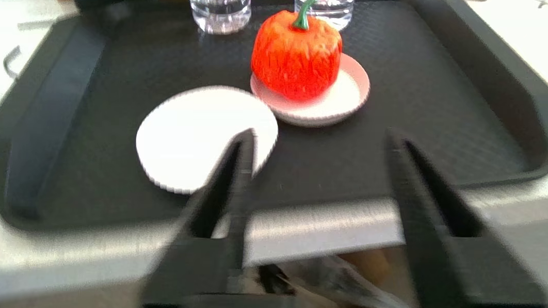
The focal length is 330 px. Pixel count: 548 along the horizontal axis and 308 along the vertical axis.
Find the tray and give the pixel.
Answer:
[427, 89]

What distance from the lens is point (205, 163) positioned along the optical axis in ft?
0.803

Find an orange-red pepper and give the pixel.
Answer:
[294, 62]

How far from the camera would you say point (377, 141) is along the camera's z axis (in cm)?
26.7

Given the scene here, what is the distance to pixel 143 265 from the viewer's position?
0.774ft

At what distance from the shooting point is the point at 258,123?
0.850 ft

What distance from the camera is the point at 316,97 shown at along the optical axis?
264 mm

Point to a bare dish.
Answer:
[189,134]

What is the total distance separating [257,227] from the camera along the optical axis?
0.228 m

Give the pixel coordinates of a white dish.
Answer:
(347, 98)

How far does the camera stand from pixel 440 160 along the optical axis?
257mm
